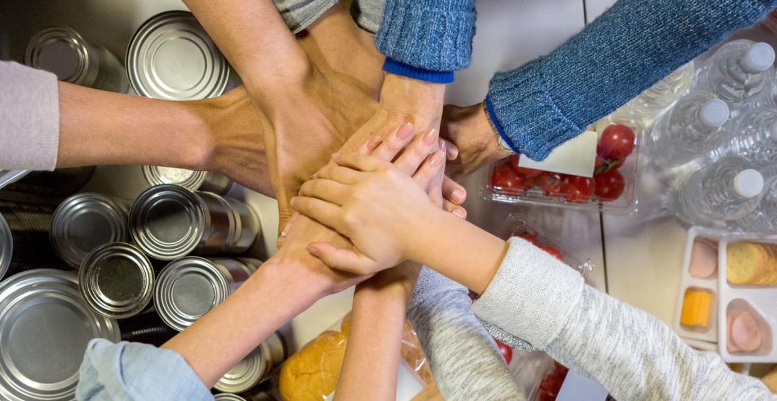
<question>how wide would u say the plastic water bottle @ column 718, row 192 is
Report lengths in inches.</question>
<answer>2.3</answer>
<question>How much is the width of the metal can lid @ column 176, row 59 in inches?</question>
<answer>4.3</answer>
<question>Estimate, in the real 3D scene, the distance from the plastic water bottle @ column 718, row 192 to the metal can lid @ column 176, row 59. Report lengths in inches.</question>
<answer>22.4</answer>
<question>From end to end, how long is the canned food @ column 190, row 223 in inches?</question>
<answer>4.8</answer>
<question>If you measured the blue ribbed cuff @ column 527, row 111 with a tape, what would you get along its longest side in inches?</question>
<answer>3.1</answer>
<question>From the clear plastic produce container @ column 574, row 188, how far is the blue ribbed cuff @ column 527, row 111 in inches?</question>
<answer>6.9</answer>
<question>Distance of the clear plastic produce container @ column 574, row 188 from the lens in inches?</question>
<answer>28.0</answer>
